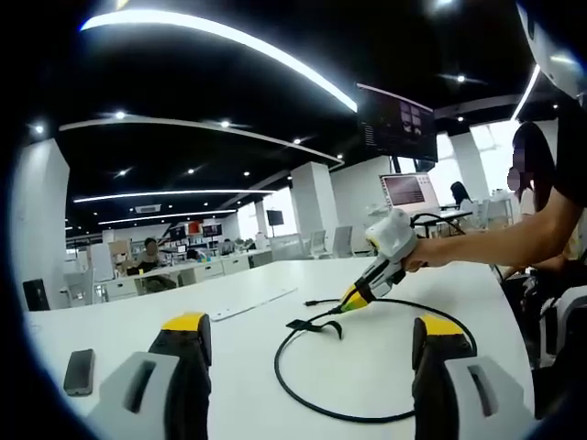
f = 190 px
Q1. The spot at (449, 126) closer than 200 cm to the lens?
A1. Nope.

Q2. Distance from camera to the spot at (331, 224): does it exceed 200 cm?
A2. Yep.

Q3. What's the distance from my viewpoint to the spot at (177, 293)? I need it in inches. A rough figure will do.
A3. 26 in.

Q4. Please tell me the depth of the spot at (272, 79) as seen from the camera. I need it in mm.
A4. 2050 mm.

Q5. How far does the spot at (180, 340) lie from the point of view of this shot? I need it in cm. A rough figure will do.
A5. 6 cm.

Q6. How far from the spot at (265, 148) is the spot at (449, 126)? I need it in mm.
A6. 4455 mm.

